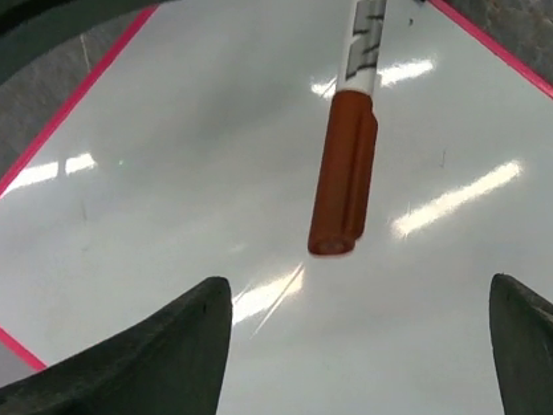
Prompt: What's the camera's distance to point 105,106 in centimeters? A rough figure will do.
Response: around 34 cm

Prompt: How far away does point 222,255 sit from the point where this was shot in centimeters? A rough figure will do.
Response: around 32 cm

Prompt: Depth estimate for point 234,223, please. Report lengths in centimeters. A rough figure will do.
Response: around 32 cm

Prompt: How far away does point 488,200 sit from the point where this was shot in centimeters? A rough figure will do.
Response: around 30 cm

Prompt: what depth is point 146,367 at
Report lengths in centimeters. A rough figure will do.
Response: around 9 cm

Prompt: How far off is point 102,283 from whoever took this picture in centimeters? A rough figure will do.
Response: around 33 cm

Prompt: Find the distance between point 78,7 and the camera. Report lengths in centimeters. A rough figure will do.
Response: around 15 cm

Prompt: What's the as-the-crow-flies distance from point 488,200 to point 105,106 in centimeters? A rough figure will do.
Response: around 22 cm

